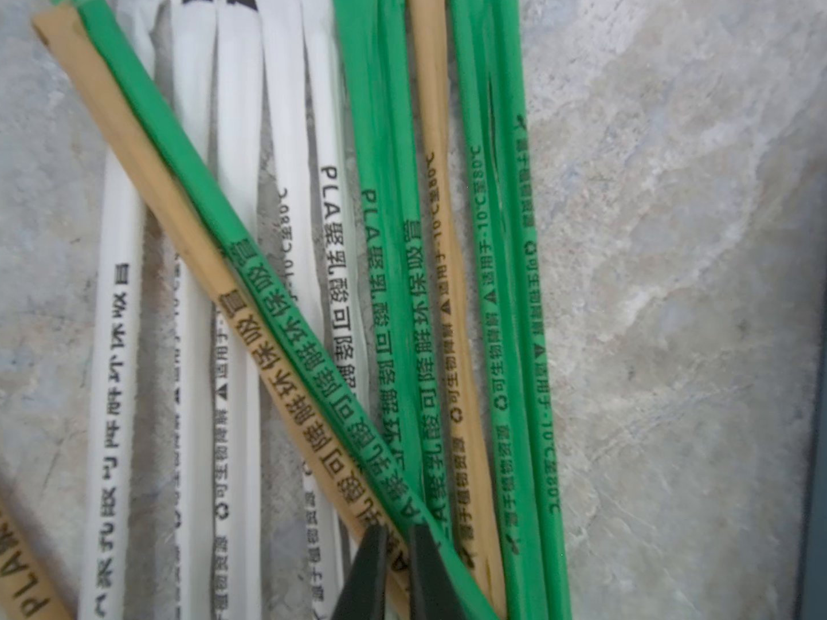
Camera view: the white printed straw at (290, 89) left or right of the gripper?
left
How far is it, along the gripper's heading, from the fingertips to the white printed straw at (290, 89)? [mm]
67 millimetres
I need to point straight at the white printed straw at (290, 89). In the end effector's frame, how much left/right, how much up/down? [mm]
left: 32 millimetres and up: 93 millimetres
